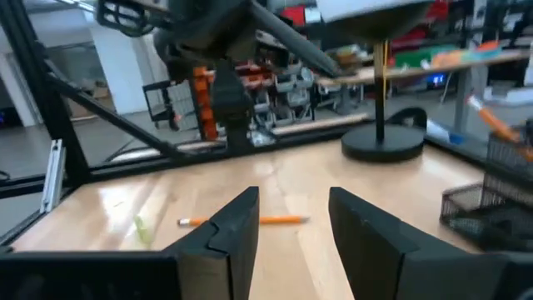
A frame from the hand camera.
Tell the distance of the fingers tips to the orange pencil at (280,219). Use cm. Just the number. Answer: 25.8
